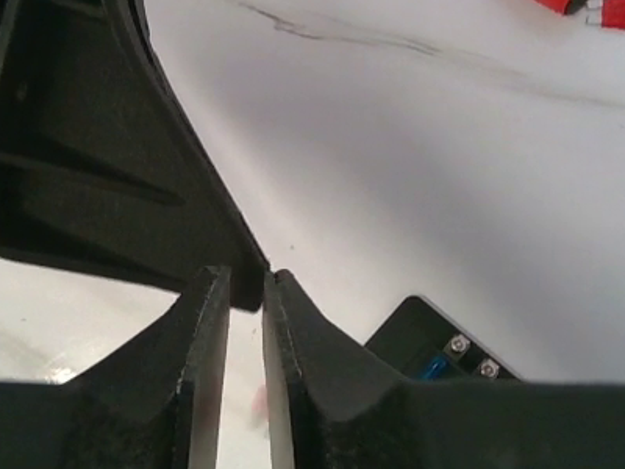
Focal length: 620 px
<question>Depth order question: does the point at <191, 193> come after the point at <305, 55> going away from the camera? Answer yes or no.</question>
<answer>No</answer>
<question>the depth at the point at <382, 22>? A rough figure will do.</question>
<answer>339 mm from the camera.</answer>
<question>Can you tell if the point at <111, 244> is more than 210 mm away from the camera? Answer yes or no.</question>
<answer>No</answer>
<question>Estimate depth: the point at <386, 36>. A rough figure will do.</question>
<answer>The point at <386, 36> sits about 336 mm away.</answer>
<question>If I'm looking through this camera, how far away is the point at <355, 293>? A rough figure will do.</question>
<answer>About 293 mm from the camera.</answer>
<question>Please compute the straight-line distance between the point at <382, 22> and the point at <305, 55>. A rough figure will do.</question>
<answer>My estimate is 46 mm.</answer>
